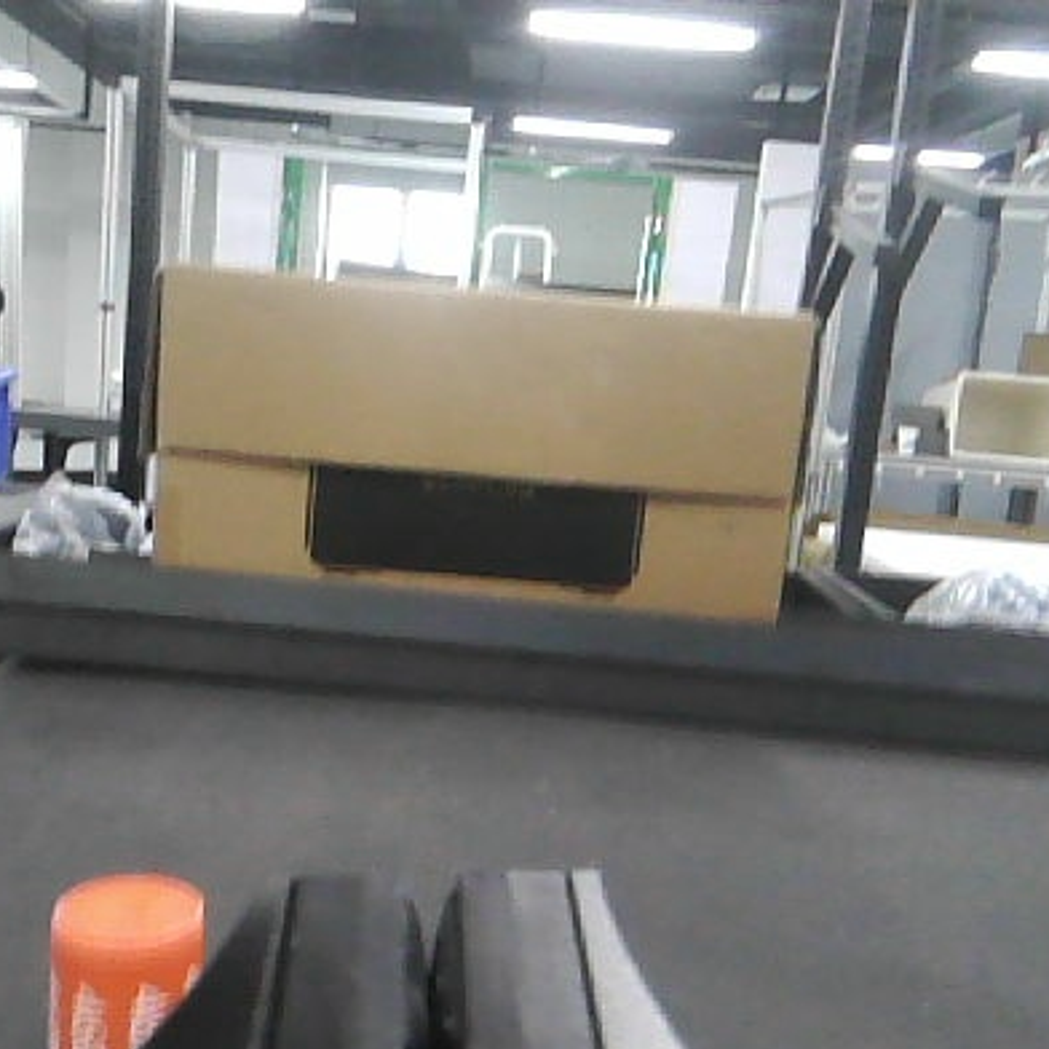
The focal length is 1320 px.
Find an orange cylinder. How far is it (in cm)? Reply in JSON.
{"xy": [124, 929], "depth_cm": 39.0}
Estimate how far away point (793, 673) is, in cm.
92.9
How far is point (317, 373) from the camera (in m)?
0.924
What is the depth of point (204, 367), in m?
0.924
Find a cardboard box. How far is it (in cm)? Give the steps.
Pixel: (402, 434)
Edges: (163, 414), (797, 471)
Span in pixels = sqrt((797 - 163)^2 + (471 - 414)^2) = 637 px
Actual span: about 45.6 cm
Distance from the camera = focal length * actual span / span in pixels = 1320 * 45.6 / 637 = 94.5 cm
